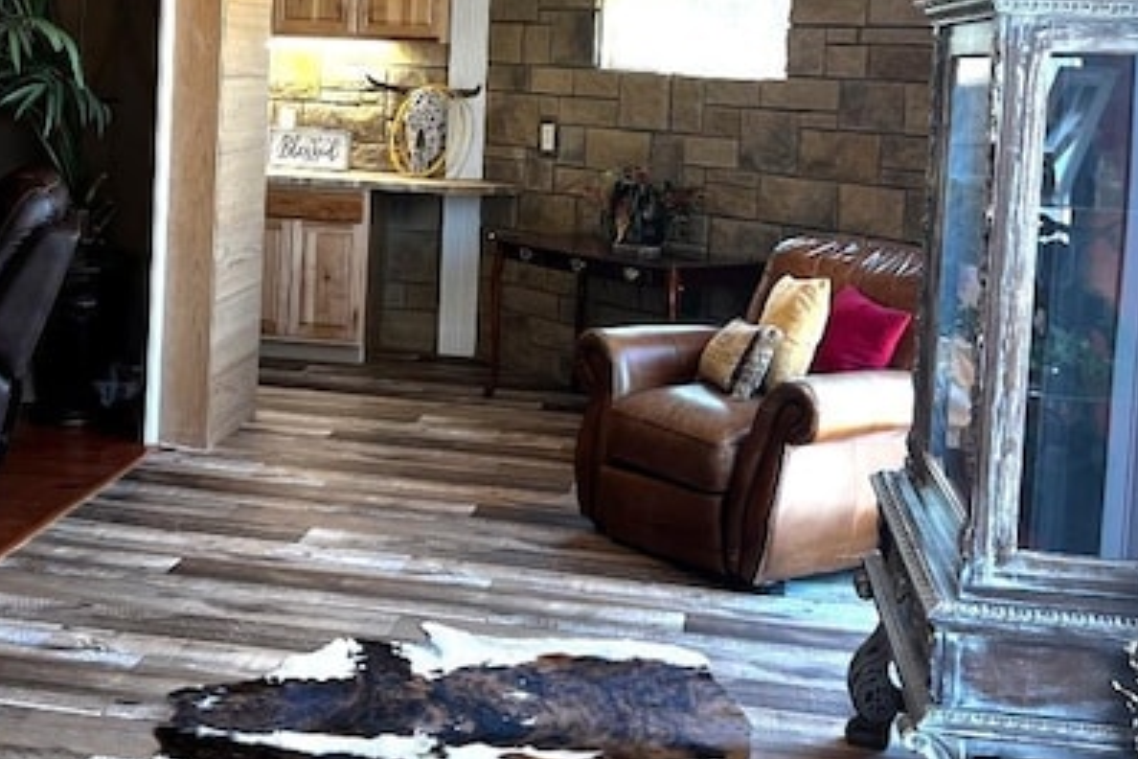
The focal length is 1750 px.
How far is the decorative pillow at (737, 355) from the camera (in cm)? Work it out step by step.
Endpoints: (744, 322), (726, 396)
Physical span ≈ 23.5 cm
Span in the image = √((744 − 726)² + (396 − 322)²) = 76 px
Depth = focal length × physical span / span in the image = 1750 × 23.5 / 76 = 541.1 cm
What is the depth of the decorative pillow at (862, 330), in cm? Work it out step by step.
Endpoints: (821, 334), (911, 334)
Physical span ≈ 26.6 cm
Span in the image = 911 − 821 = 90 px
Depth = focal length × physical span / span in the image = 1750 × 26.6 / 90 = 517.2 cm
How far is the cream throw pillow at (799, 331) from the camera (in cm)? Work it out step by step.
Endpoints: (805, 276), (771, 387)
Physical span ≈ 34.7 cm
Span in the image = √((805 − 771)² + (387 − 276)²) = 116 px
Depth = focal length × physical span / span in the image = 1750 × 34.7 / 116 = 523.5 cm
